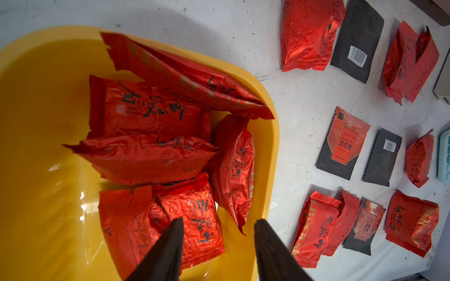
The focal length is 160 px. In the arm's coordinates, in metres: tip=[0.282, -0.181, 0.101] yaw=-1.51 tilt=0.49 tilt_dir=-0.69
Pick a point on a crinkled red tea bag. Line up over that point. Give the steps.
Crinkled red tea bag: at (230, 169)
Where the gripper would land: (202, 192)
Error right in the picture ≈ 0.019 m
Error up in the picture ≈ 0.024 m
Picture right, in the arm's axes = (cos(yaw), sin(yaw)) = (cos(-1.51), sin(-1.51)) = (0.061, -0.998)
Picture up, in the arm's axes = (-sin(yaw), cos(yaw)) = (0.998, 0.061)
Move = error right × picture right + error up × picture up = 0.019 × (0.061, -0.998) + 0.024 × (0.998, 0.061) = (0.025, -0.017) m
New position = tip + move = (0.282, -0.181) + (0.025, -0.017) = (0.307, -0.198) m
Length of the move = √(0.025² + (-0.017)²) = 0.030 m
Lined up to begin with (within 0.02 m)? 0.030 ≥ 0.02, so no
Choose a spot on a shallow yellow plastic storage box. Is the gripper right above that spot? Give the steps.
Shallow yellow plastic storage box: at (54, 245)
Where the gripper would land: (202, 192)
Error right in the picture ≈ -0.115 m
Error up in the picture ≈ -0.031 m
Picture right, in the arm's axes = (cos(yaw), sin(yaw)) = (cos(-1.51), sin(-1.51)) = (0.061, -0.998)
Picture up, in the arm's axes = (-sin(yaw), cos(yaw)) = (0.998, 0.061)
Move = error right × picture right + error up × picture up = -0.115 × (0.061, -0.998) + (-0.031) × (0.998, 0.061) = (-0.038, 0.113) m
New position = tip + move = (0.282, -0.181) + (-0.038, 0.113) = (0.244, -0.068) m
Length of the move = √((-0.038)² + 0.113²) = 0.119 m
Lined up (within 0.02 m)? 0.119 ≥ 0.02, so no
